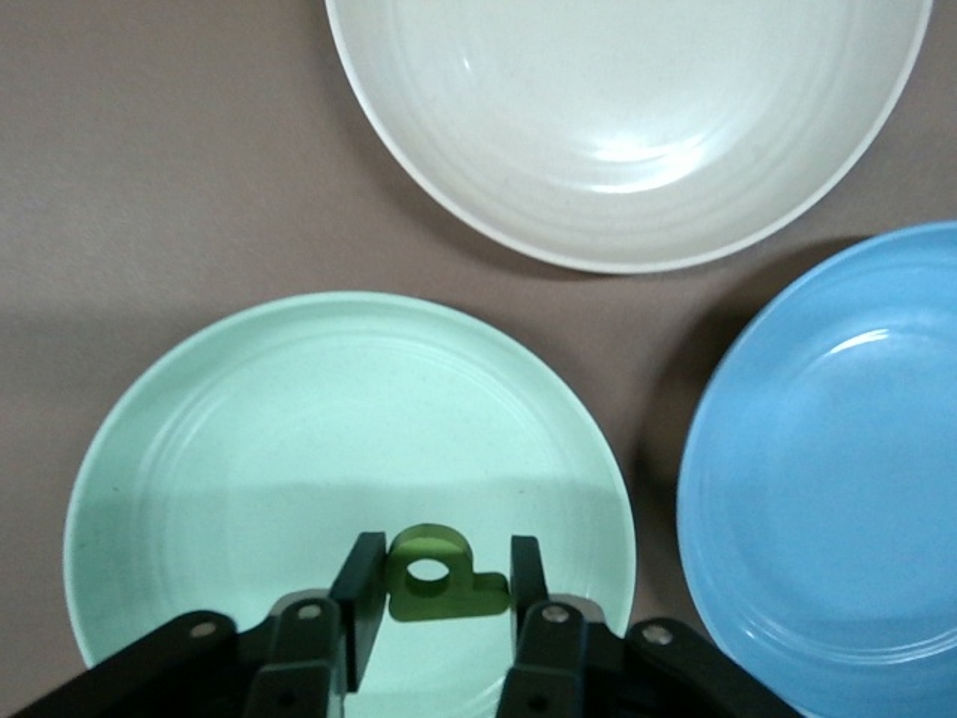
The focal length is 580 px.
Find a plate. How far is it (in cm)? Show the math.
Position in the image: (317, 419)
Edges: (77, 485), (610, 455)
Size in pixels = √((610 - 77)² + (485 - 455)²) = 534 px
True size ≈ 18.0 cm
Distance = focal length · true size / size in pixels = 580 · 18.0 / 534 = 19.6 cm
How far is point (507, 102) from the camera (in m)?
0.204
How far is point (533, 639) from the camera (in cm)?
10.8
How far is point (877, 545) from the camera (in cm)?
23.6
